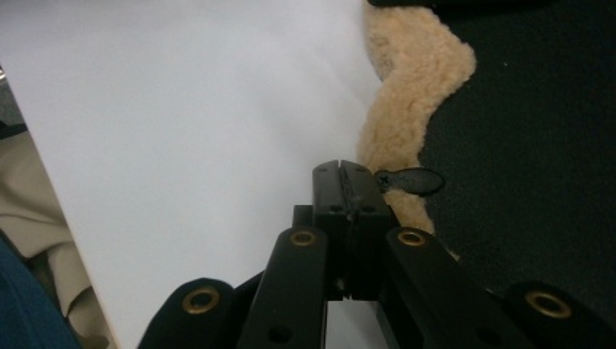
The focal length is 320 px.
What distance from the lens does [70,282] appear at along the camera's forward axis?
17.9cm

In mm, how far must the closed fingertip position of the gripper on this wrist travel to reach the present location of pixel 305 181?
18

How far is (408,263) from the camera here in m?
0.064

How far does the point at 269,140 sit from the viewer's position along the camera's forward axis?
5.32 inches

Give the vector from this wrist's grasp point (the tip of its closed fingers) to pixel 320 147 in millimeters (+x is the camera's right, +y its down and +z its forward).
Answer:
(-3, -18, 20)

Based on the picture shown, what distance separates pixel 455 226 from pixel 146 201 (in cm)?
12.0

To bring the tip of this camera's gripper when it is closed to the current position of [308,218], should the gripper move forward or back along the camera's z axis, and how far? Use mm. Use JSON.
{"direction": "back", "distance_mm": 27}

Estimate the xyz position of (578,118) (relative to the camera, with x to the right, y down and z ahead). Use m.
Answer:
(0.112, -0.023, 0.129)

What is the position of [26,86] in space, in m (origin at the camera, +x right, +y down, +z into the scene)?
(-0.138, -0.043, 0.154)

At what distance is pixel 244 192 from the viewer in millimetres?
128

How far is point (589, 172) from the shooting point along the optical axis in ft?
0.397

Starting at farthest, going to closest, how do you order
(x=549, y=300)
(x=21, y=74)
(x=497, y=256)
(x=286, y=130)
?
(x=21, y=74) → (x=286, y=130) → (x=497, y=256) → (x=549, y=300)

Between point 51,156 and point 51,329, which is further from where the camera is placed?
point 51,329

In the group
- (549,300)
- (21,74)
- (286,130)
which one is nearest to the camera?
(549,300)

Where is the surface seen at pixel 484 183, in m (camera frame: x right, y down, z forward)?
(0.069, 0.004, 0.122)

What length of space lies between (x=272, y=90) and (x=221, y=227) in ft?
0.212

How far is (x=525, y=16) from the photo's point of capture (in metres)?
0.148

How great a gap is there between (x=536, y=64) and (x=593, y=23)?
0.118ft

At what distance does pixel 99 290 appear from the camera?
0.118m

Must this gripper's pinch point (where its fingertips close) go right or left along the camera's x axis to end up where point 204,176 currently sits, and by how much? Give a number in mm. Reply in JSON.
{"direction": "left", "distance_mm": 52}

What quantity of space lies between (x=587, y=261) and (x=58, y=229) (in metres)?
0.264

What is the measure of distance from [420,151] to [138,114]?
124 millimetres

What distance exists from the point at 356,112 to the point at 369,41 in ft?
0.121

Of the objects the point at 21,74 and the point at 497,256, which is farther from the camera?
the point at 21,74

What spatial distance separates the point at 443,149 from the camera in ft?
0.421

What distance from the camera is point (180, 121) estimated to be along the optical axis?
0.141m
